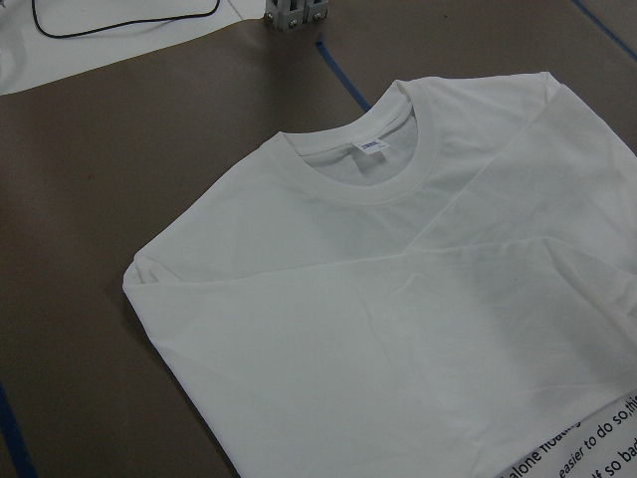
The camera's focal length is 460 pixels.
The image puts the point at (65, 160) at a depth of 16.0 inches.
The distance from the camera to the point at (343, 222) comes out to 16.7 inches.
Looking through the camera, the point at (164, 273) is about 14.7 inches away.
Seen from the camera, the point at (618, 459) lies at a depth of 14.3 inches.
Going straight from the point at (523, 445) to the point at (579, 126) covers 13.8 inches.
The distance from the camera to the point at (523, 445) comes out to 14.1 inches.
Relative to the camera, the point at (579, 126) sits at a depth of 20.2 inches.
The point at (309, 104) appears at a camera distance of 19.0 inches.
